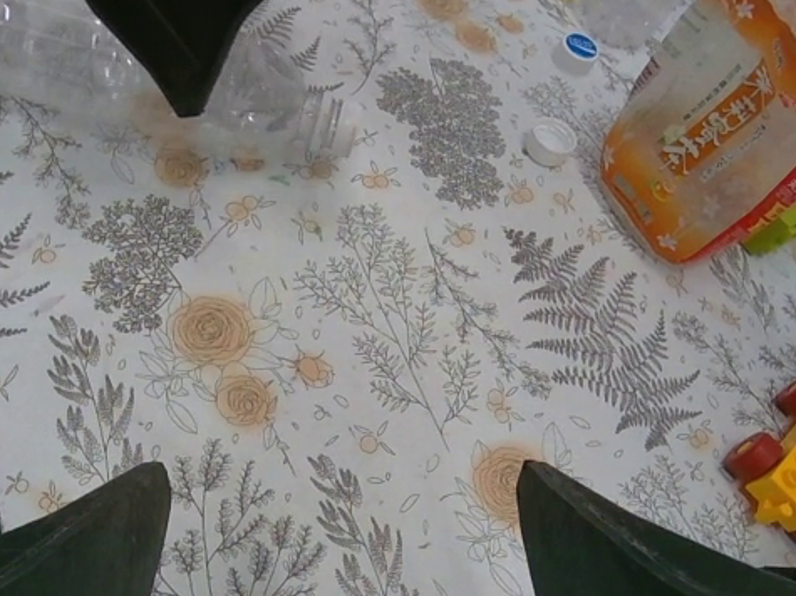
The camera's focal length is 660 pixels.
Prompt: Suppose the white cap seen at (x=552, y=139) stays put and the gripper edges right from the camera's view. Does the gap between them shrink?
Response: Yes

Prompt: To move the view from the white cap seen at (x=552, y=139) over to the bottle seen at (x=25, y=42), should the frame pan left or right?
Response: Left

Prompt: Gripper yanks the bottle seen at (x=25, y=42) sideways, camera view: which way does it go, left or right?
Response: Right

